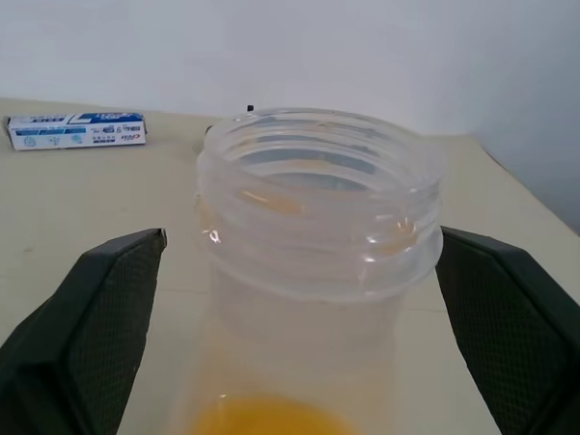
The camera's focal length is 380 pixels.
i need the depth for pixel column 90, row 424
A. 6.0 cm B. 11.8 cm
A.
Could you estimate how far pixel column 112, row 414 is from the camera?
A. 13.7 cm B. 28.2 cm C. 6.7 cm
C.
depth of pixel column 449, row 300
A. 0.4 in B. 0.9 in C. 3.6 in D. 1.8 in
C.
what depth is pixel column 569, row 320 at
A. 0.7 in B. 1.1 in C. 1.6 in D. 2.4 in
D.
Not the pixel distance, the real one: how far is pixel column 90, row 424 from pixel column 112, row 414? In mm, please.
6 mm
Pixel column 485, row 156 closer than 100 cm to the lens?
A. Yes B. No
A.
